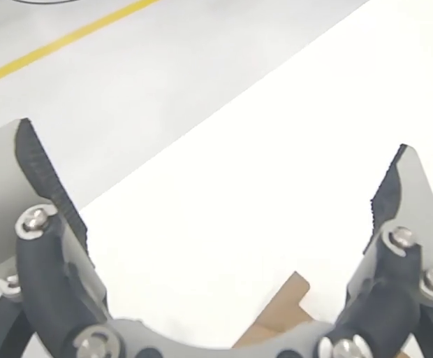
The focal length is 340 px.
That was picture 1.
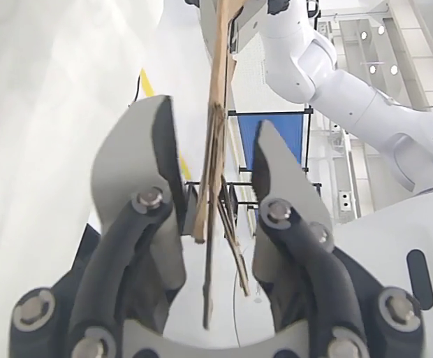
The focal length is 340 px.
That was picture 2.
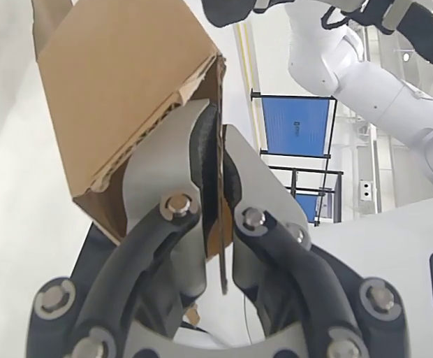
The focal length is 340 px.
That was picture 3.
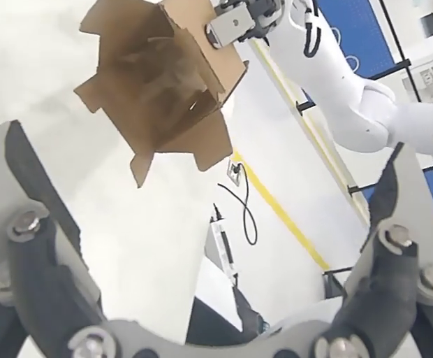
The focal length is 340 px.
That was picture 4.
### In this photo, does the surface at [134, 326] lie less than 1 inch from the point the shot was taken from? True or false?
false

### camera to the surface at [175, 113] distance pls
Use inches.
12.2 inches

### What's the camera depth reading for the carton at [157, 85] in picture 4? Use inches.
11.8 inches

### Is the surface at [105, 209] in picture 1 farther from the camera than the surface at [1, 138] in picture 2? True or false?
true

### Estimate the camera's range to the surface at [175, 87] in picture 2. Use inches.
97.3 inches

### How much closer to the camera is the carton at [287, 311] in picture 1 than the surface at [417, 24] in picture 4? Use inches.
189.1 inches

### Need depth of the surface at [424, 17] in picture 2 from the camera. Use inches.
185.7 inches

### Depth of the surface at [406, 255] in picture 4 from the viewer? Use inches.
3.1 inches

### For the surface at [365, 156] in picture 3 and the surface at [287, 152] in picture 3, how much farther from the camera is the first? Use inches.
29.4 inches

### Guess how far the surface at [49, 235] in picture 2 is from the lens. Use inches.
14.1 inches

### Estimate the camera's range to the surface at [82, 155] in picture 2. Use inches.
16.1 inches

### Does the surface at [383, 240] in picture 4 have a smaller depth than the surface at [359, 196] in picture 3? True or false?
true

